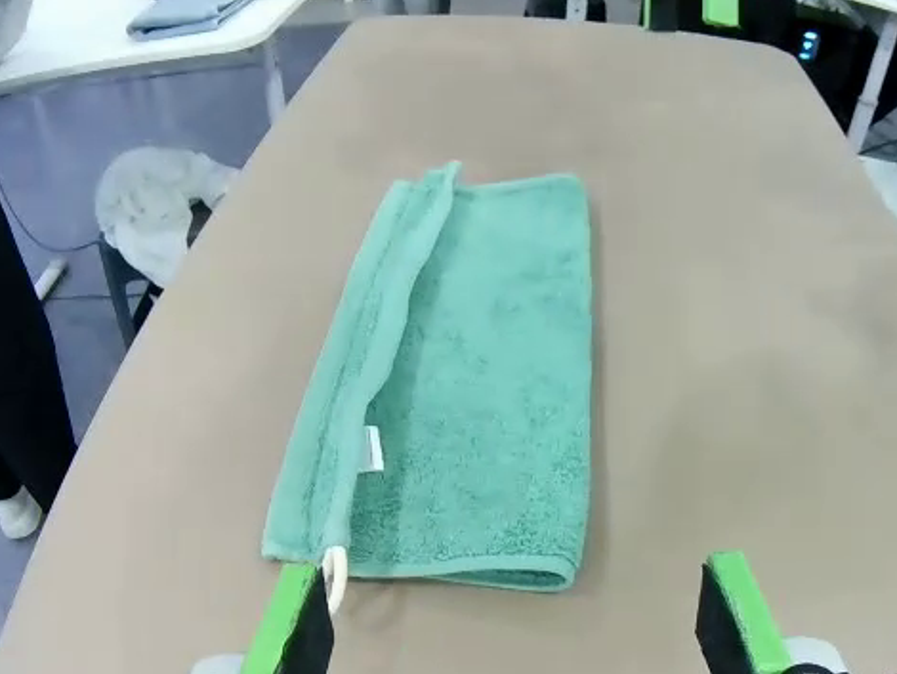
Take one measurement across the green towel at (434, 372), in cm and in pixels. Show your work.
Actual size ~ 16.8 cm
Edges: (318, 362), (588, 387)
Apparent size = sqrt((588 - 318)**2 + (387 - 362)**2) = 271 px
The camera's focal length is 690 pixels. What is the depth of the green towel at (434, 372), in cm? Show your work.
Distance from the camera = focal length * actual size / apparent size = 690 * 16.8 / 271 = 42.8 cm
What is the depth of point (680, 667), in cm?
30.7
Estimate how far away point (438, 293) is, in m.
0.47
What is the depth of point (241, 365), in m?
0.42
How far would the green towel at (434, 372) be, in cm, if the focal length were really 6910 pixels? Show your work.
Distance from the camera = focal length * actual size / apparent size = 6910 * 16.8 / 271 = 428.4 cm
